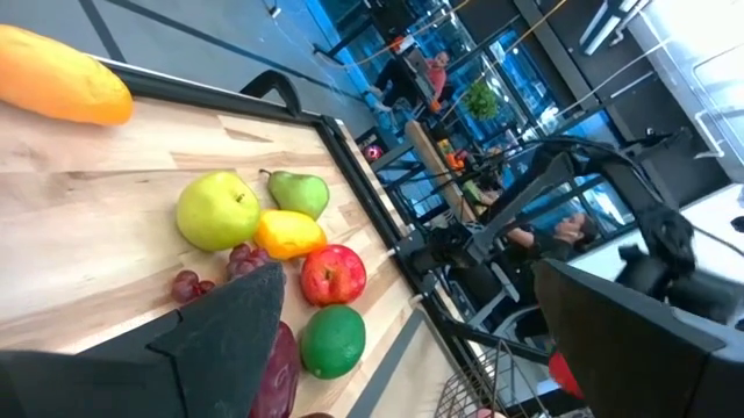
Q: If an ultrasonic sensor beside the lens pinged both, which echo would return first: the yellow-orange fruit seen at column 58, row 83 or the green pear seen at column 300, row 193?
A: the yellow-orange fruit
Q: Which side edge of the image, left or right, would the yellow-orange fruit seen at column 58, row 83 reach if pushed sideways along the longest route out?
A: right
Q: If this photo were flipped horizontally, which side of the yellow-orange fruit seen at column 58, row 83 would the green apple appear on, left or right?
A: left
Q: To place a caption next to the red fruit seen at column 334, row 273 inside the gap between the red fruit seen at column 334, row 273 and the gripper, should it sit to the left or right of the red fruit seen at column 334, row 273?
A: right
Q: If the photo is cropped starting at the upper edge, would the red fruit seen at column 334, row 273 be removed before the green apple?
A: no
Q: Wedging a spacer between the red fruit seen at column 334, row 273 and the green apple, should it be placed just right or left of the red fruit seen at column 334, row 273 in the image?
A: left
